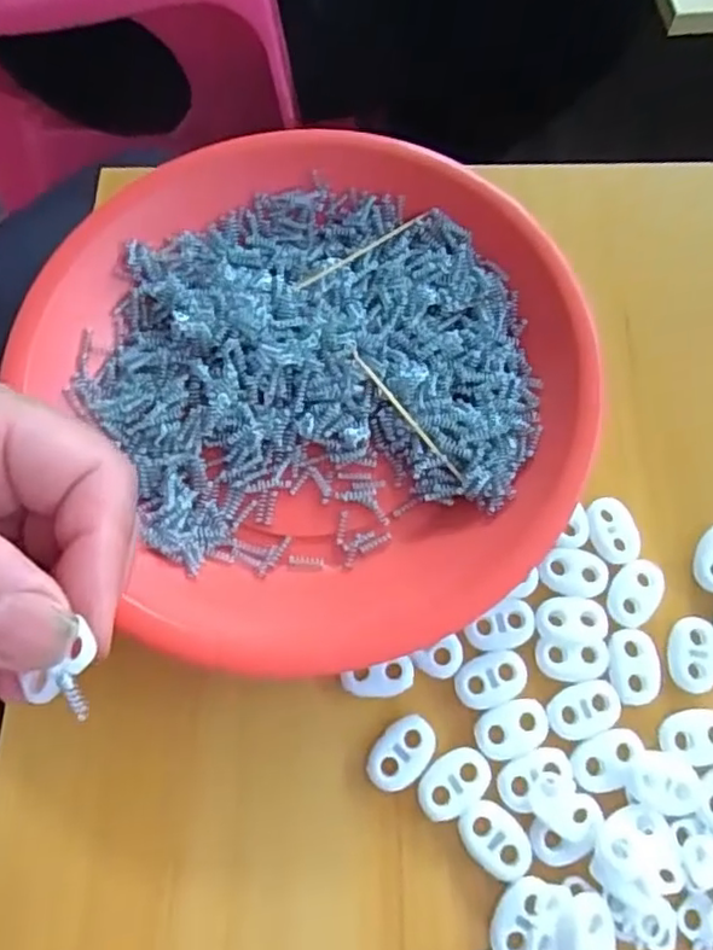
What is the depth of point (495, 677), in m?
0.23
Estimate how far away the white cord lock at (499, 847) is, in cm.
20.9
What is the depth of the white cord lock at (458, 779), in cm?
21.5
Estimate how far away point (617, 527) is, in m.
0.24
